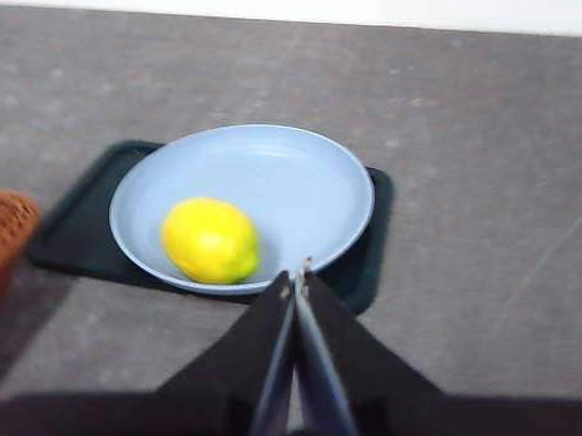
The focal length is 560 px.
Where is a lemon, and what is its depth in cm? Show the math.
Position in the image: (208, 239)
Endpoints: (162, 240), (257, 240)
Apparent span = 257 - 162 = 95 px
Real span: about 6.4 cm
Depth = focal length * real span / apparent span = 560 * 6.4 / 95 = 37.7 cm
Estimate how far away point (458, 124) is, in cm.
57.3
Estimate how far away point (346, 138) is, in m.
0.558
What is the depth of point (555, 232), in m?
0.443
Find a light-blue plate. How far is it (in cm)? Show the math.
Position in the image: (301, 187)
Endpoints: (124, 250), (360, 163)
Apparent span = sqrt((360 - 124)^2 + (250 - 163)^2) = 252 px
Real span: about 19.5 cm
Depth = focal length * real span / apparent span = 560 * 19.5 / 252 = 43.3 cm
